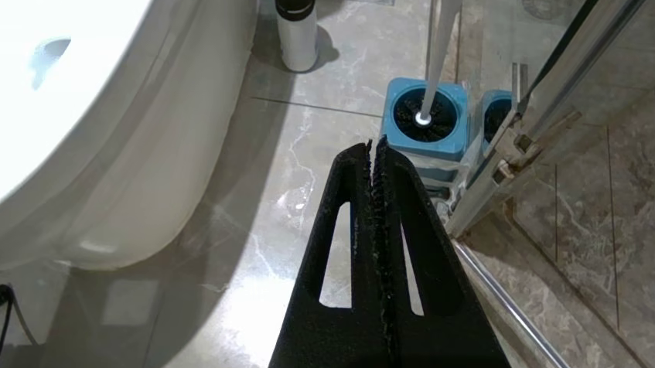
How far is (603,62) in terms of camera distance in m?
0.315

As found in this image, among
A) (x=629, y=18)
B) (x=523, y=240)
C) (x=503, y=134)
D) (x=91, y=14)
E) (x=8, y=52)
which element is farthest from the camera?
(x=523, y=240)

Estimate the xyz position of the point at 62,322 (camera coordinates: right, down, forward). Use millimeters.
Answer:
(-371, 194, 685)

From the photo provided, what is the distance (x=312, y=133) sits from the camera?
79.4 centimetres

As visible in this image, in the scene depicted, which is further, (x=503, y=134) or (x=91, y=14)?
(x=503, y=134)

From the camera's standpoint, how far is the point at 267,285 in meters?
0.704

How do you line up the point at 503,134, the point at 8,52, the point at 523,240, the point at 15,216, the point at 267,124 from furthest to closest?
the point at 267,124 → the point at 523,240 → the point at 8,52 → the point at 503,134 → the point at 15,216

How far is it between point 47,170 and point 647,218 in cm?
77.0

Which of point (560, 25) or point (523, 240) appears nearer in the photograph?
point (560, 25)

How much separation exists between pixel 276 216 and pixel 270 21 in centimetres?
35.7

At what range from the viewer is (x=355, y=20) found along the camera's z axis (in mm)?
886

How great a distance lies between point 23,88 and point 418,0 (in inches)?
26.00

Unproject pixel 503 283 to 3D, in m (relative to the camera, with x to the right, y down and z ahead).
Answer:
(0.233, 0.132, 0.662)

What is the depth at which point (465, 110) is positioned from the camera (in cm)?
61.7

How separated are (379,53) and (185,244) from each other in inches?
17.76

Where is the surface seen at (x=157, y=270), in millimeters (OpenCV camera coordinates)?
(-245, 125, 713)

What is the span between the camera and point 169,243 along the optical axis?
72.3 centimetres

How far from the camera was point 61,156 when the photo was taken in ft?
1.150

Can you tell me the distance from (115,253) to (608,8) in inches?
24.06

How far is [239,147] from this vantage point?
0.782 m

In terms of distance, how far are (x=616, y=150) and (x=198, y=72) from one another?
0.639m

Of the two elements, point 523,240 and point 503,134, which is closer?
point 503,134

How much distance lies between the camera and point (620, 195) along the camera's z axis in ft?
2.437
